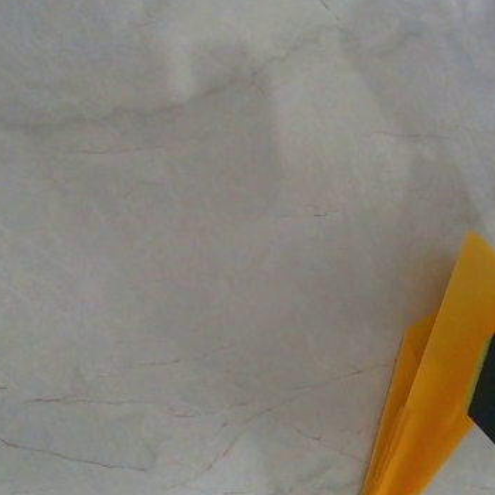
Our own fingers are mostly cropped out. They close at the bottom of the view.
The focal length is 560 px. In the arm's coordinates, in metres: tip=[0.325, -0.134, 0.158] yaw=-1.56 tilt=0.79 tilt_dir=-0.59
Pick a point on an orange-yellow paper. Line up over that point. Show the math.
Orange-yellow paper: pixel (424, 420)
Going straight down, the gripper lands at: (74, 418)
Gap right in the image ≈ 0.177 m
Gap up in the image ≈ -0.010 m
Image right, in the arm's axes = (cos(yaw), sin(yaw)) = (cos(-1.56), sin(-1.56)) = (0.011, -1.000)
Image up, in the arm's axes = (-sin(yaw), cos(yaw)) = (1.000, 0.011)
Move = gap right × image right + gap up × image up = 0.177 × (0.011, -1.000) + (-0.010) × (1.000, 0.011) = (-0.008, -0.177) m
New position = tip + move = (0.325, -0.134) + (-0.008, -0.177) = (0.317, -0.311) m
Length of the move = √((-0.008)² + (-0.177)²) = 0.177 m
Lined up before moving (within 0.02 m)? 0.177 ≥ 0.02, so no
